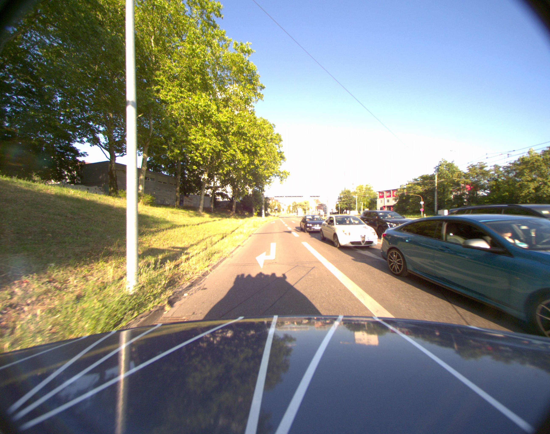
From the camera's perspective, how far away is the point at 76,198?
11.2m

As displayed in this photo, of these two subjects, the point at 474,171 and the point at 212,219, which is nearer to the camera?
the point at 212,219

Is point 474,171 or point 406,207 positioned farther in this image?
point 406,207

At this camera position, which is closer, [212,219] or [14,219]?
[14,219]

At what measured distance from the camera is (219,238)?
12652mm

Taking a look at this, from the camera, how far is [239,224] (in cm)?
2438

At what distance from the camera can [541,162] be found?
100 feet

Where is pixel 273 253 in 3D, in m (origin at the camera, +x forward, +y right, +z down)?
(8.37, -0.12, 1.48)

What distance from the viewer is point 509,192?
1382 inches

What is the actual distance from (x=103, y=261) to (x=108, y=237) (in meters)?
2.51

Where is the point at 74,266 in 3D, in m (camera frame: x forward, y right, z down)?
(4.69, -4.90, 1.15)

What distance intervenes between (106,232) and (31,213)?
9.18 ft

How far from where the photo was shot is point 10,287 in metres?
3.45

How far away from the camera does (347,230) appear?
27.3 feet

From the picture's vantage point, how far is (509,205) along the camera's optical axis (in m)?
35.3

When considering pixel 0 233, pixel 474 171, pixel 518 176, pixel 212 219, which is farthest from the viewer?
pixel 474 171

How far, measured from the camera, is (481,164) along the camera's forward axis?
40860mm

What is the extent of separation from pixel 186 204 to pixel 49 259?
36.3 meters

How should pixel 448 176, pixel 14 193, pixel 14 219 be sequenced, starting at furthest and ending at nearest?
pixel 448 176, pixel 14 193, pixel 14 219

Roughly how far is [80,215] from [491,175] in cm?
6796

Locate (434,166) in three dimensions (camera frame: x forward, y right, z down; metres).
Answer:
(51.47, 42.09, -13.95)

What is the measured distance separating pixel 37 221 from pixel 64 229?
0.90 metres

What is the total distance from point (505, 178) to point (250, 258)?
196 feet
